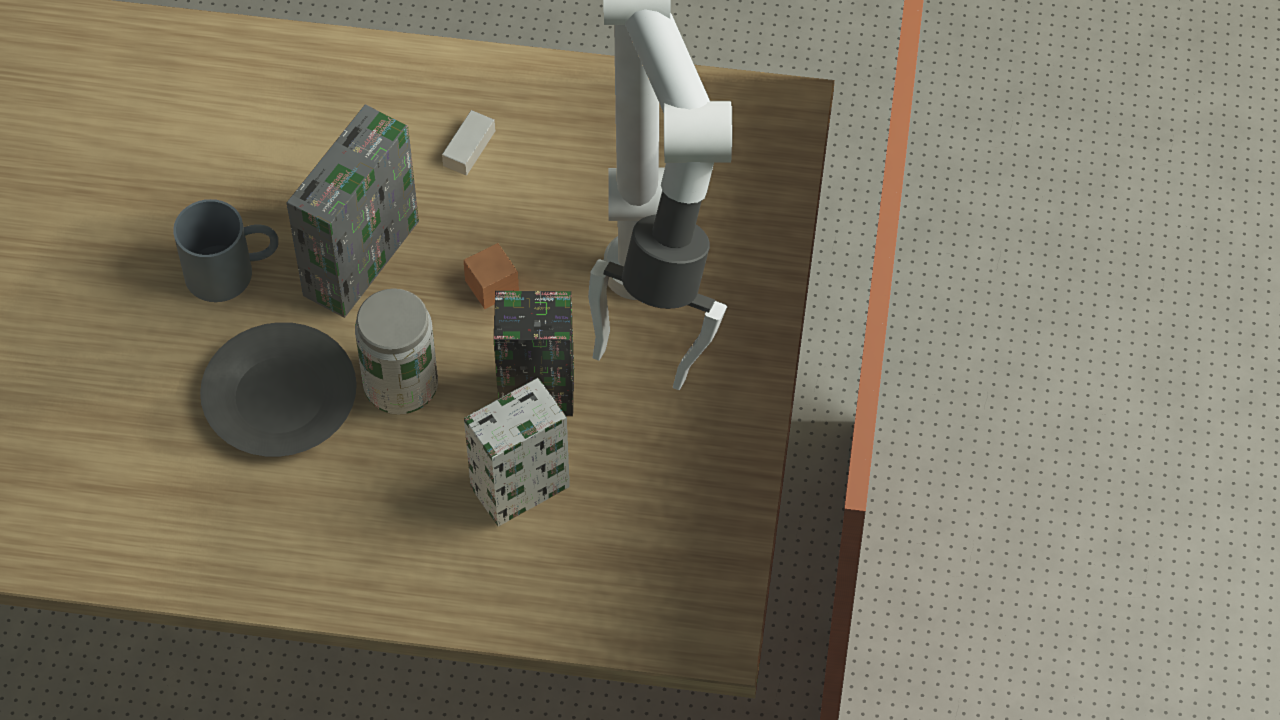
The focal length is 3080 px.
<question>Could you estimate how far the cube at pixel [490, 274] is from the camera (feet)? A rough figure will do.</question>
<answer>roughly 12 feet</answer>
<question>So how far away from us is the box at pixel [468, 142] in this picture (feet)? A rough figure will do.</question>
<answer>roughly 12 feet</answer>
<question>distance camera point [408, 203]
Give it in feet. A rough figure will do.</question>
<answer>roughly 12 feet</answer>
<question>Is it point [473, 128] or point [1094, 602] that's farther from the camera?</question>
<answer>point [1094, 602]</answer>
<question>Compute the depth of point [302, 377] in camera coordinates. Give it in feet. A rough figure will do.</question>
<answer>roughly 12 feet</answer>
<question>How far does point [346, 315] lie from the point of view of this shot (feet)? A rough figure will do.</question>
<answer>roughly 12 feet</answer>
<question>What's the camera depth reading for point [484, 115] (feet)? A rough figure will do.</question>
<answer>roughly 12 feet</answer>
